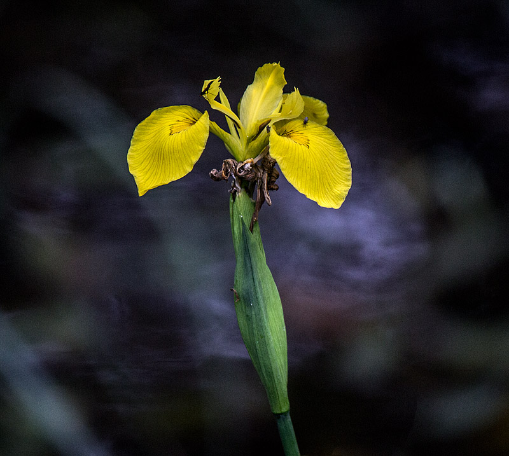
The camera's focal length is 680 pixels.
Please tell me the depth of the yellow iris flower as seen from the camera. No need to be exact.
25 cm

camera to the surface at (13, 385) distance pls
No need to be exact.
32 cm

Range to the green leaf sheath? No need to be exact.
24 cm

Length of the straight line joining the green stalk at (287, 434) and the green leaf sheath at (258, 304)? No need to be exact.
5 cm

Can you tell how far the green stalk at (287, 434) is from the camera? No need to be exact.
25 cm

